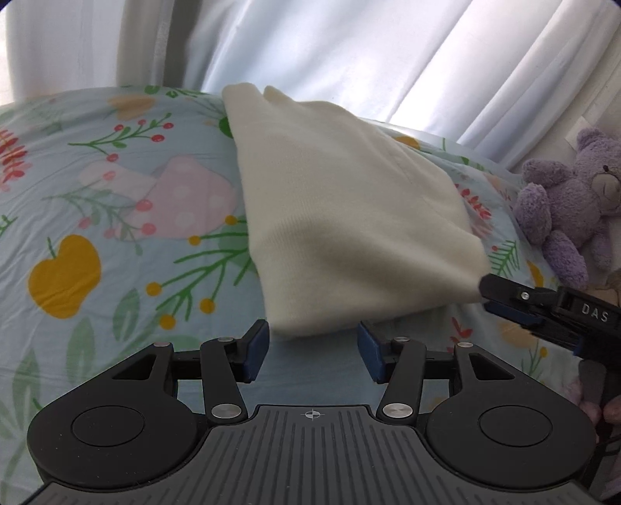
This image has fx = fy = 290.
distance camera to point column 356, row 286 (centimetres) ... 18
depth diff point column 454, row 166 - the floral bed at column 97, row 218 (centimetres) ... 24
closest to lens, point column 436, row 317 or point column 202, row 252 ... point column 202, row 252
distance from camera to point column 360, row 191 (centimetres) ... 22
